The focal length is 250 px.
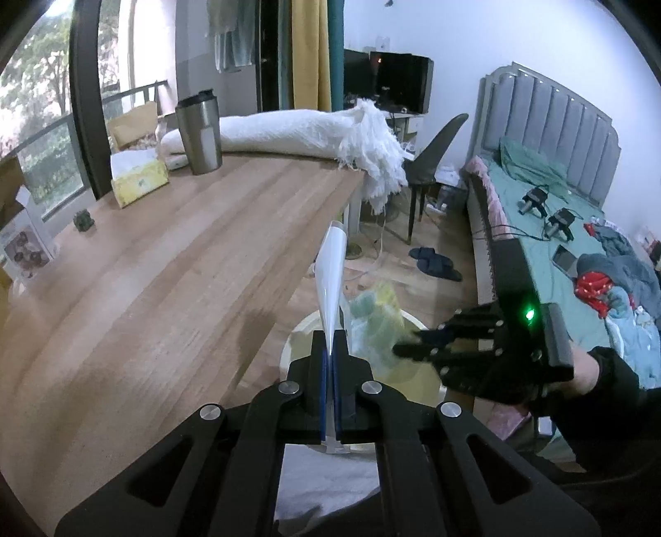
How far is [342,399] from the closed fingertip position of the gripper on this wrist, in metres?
0.055

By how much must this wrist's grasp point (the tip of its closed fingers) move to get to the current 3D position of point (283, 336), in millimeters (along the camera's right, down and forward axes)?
(-177, 229, 855)

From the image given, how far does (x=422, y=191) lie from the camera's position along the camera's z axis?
1.527 meters

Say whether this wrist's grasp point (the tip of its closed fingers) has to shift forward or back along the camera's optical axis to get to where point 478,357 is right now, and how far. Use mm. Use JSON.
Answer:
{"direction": "forward", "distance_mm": 48}

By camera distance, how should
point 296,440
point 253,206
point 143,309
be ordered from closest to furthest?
point 296,440
point 143,309
point 253,206

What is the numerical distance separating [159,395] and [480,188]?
1662 mm

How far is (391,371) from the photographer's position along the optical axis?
0.828 ft

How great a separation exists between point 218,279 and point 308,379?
0.186 m

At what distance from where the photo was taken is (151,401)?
141 mm

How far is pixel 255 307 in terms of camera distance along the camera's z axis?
0.216m

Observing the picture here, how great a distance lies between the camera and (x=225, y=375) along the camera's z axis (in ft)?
0.550

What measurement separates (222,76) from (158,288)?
83.10 inches

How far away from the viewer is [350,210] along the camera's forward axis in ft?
4.620

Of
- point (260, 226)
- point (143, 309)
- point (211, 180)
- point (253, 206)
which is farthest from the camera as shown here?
point (211, 180)

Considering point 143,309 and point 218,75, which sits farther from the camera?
point 218,75

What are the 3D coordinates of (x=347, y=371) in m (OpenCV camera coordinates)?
(0.008, 0.038, 0.091)

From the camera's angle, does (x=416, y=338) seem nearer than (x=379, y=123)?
Yes

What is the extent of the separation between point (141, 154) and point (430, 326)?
3.817 feet

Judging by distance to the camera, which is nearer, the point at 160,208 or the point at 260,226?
the point at 260,226

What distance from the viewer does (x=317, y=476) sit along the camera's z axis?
8.89 inches

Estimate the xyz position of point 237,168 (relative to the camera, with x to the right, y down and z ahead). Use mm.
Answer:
(-179, -202, 458)

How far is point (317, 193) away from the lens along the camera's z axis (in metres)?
0.372

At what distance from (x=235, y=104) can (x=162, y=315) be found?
2106 mm

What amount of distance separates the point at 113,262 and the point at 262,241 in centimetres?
21.6

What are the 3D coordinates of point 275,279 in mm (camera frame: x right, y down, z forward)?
(-50, 9, 242)

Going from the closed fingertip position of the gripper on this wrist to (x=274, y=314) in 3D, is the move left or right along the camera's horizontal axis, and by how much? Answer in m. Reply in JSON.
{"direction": "left", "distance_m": 0.045}

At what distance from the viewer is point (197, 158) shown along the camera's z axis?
16.73 inches
